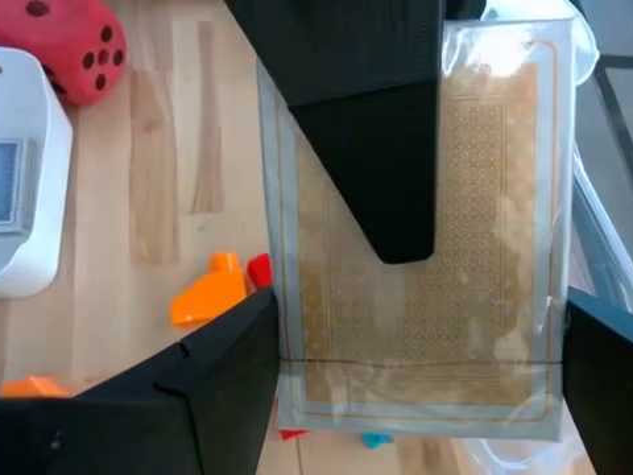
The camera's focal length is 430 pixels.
If rows were numbered upward starting from the bottom edge, which of the red die at [69, 31] or the orange block at [218, 290] would be in a lower-numbered row?
Answer: the orange block
Sweeping across the picture rightward, which of the orange block at [218, 290] or the red die at [69, 31] gets touched first?
Answer: the red die
Suppose the image were accidentally flipped horizontally. Would the orange block at [218, 290] then show up to the right or left of the red die at [69, 31]?
Answer: left
Turn the image a quarter turn counterclockwise. Which of the red die at [69, 31] or the orange block at [218, 290] would then be further right?
Answer: the orange block
